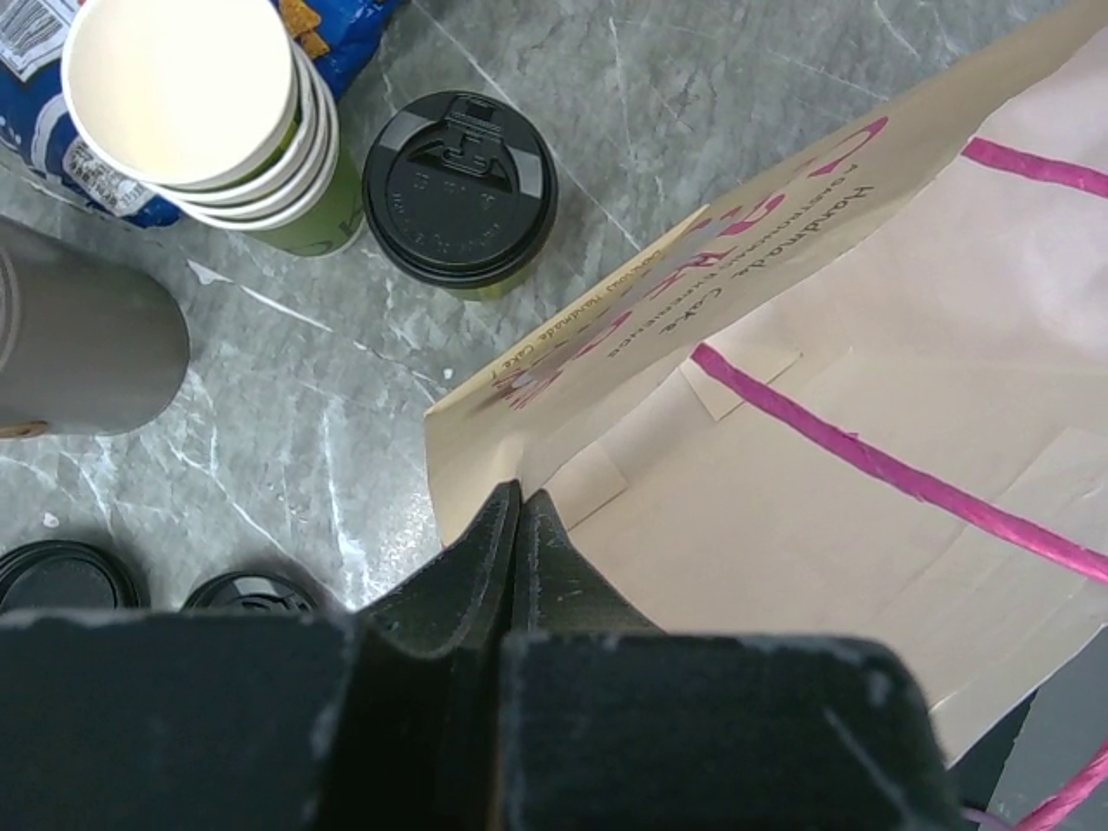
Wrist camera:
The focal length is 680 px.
true width of the lid at x=459, y=186 = 3.4 in
depth reading for the lid at x=459, y=186 = 11.9 in
